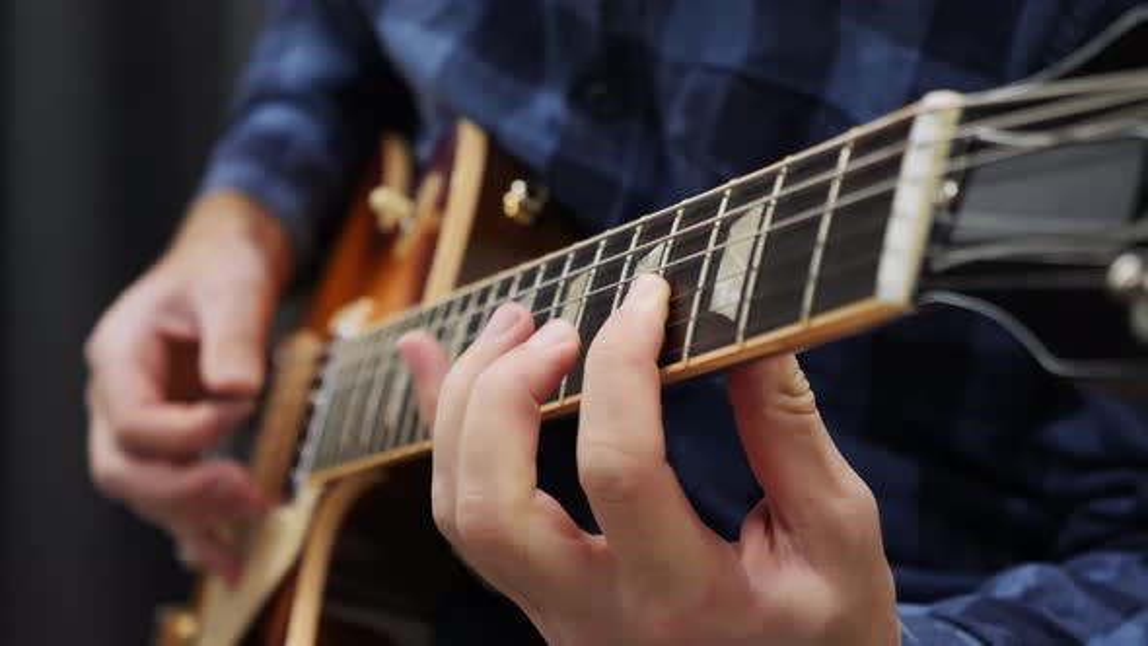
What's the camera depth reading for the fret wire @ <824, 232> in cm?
approximately 41 centimetres

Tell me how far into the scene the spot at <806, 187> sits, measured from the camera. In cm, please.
approximately 42 centimetres

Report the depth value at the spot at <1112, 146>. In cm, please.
approximately 37 centimetres

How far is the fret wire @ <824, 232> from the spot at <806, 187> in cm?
approximately 2 centimetres

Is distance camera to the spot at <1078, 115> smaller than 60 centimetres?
yep

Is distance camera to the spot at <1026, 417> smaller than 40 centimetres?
nope

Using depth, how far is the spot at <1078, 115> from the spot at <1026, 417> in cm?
approximately 21 centimetres

